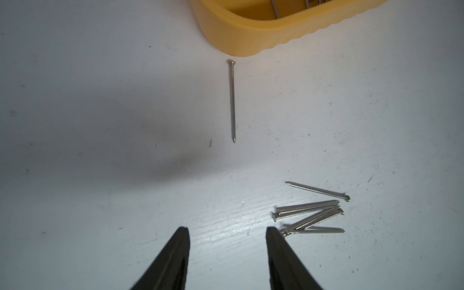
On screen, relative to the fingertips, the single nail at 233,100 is higher.
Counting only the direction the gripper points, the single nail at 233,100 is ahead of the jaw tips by 102 millimetres.
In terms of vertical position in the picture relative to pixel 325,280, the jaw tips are further up.
